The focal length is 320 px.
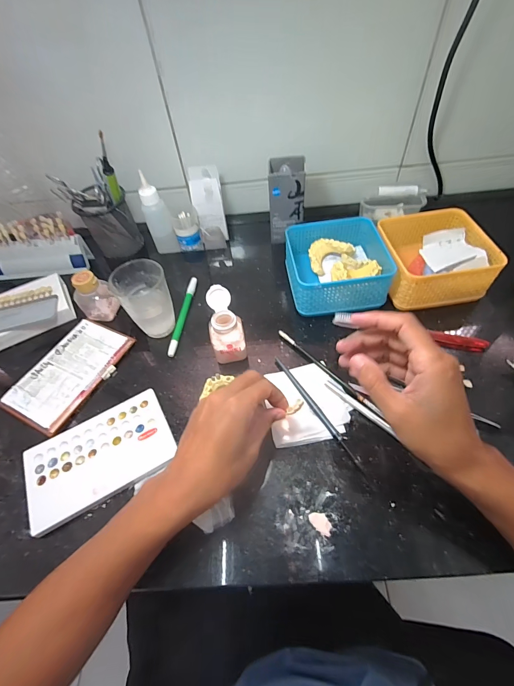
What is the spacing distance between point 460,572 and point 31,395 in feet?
1.615

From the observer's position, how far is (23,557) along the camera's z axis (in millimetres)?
308

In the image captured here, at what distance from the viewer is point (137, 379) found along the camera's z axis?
424 mm

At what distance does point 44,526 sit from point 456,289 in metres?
0.546

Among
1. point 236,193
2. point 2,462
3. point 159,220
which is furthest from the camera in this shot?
point 236,193

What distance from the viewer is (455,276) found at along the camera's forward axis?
1.343ft

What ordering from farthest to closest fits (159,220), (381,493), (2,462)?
(159,220) → (2,462) → (381,493)

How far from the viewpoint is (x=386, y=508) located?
313 mm

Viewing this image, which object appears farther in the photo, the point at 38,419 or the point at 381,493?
the point at 38,419

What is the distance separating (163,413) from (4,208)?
1.427ft

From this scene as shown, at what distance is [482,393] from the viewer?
378 mm

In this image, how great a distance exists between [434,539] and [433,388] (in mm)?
157

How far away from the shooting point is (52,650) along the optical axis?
232mm

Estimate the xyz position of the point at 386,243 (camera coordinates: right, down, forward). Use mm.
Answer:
(179, -137, 446)

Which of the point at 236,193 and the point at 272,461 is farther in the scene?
the point at 236,193

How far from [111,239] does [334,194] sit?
16.86 inches

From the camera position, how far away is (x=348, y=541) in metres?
0.299

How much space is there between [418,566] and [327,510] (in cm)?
8.7

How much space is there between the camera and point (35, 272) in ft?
2.048

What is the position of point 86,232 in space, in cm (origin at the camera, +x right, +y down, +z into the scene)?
(-29.7, -19.3, 56.2)

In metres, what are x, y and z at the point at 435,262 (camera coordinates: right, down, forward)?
(0.244, -0.109, 0.441)

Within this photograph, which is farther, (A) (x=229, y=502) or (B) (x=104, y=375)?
(B) (x=104, y=375)

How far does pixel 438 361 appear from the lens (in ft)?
0.804
